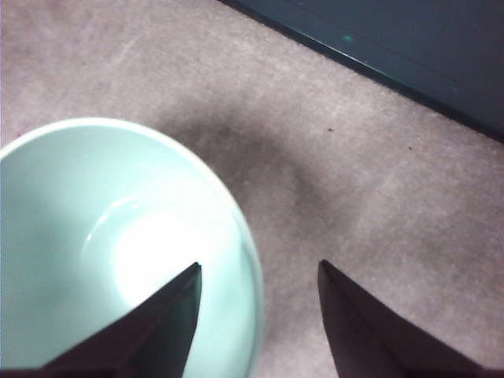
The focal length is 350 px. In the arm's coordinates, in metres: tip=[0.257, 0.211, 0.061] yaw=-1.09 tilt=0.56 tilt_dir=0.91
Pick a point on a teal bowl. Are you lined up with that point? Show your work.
Teal bowl: pixel (113, 208)
Spot straight below the gripper: (261, 273)
Gap right in the picture: about -0.074 m
Gap up in the picture: about 0.024 m
Picture right, in the arm's axes = (cos(yaw), sin(yaw)) = (cos(-1.09), sin(-1.09)) = (0.462, -0.887)
Picture up, in the arm's axes = (-sin(yaw), cos(yaw)) = (0.887, 0.462)
Move = gap right * picture right + gap up * picture up = -0.074 * (0.462, -0.887) + 0.024 * (0.887, 0.462) = (-0.013, 0.077) m
New position = tip + move = (0.257, 0.211) + (-0.013, 0.077) = (0.244, 0.288) m
Length of the move = sqrt((-0.013)^2 + 0.077^2) = 0.078 m
Lined up (within 0.02 m)? 0.078 >= 0.02, so no
